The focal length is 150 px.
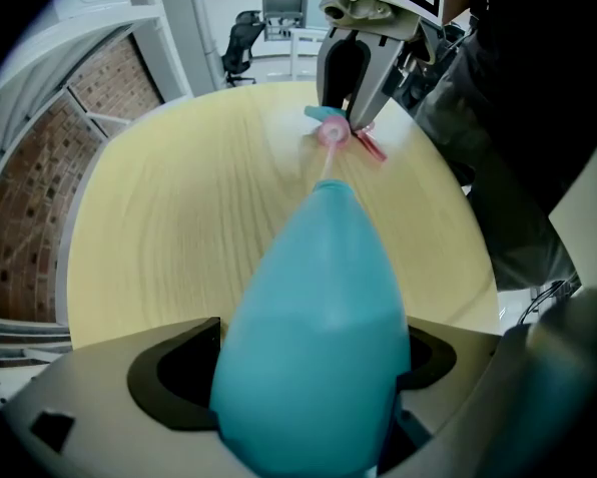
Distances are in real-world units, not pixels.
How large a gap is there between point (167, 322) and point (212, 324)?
45mm

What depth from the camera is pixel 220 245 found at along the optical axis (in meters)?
0.107

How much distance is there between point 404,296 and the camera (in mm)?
108

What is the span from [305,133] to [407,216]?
0.456ft

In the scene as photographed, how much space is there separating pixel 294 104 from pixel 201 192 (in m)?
0.173

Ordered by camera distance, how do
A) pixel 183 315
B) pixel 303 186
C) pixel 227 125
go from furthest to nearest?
1. pixel 227 125
2. pixel 303 186
3. pixel 183 315

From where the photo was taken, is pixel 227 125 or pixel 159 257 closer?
pixel 159 257

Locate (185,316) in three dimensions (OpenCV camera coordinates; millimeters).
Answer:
(-83, 56, 89)

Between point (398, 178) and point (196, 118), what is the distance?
10.59 inches

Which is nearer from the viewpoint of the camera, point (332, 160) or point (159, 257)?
point (159, 257)

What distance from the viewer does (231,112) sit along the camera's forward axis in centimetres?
15.9

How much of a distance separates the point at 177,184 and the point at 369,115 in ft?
0.645

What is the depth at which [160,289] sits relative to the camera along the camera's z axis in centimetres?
9.2

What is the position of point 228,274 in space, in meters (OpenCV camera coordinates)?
(-0.050, 0.025, 0.101)

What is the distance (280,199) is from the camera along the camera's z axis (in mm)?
122

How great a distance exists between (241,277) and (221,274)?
1.5 cm

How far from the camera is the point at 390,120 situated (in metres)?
0.189

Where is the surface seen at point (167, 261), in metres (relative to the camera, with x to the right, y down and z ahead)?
(-0.105, 0.017, 0.099)

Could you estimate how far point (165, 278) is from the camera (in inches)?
3.75

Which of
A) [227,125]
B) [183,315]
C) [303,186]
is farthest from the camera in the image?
[227,125]

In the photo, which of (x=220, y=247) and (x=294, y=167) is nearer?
(x=220, y=247)

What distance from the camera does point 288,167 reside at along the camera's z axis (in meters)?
0.133

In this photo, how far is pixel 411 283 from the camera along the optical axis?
112mm
